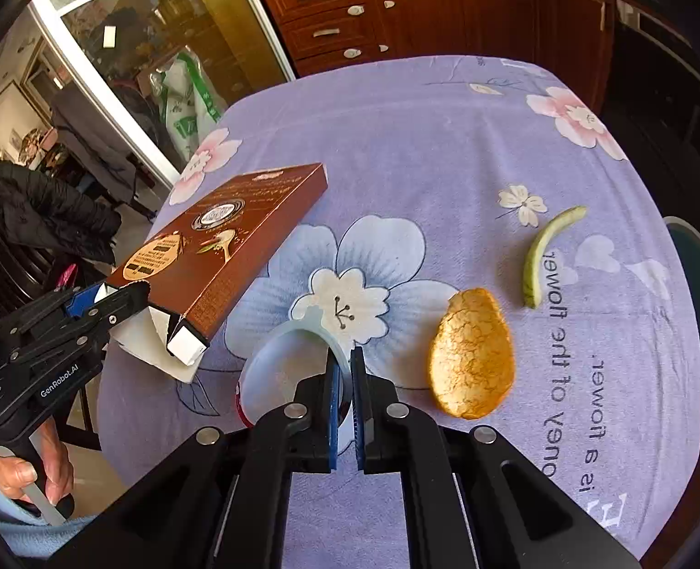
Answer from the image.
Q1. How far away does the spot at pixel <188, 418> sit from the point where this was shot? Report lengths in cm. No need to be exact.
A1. Close to 17 centimetres.

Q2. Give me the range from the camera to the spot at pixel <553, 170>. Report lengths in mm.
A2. The spot at pixel <553, 170> sits about 186 millimetres away.

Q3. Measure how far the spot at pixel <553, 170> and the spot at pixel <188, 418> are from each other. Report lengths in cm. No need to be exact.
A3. Around 36 centimetres, point to point.

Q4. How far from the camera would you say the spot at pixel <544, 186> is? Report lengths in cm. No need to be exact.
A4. About 18 centimetres.

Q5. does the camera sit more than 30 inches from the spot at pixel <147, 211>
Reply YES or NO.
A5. YES.

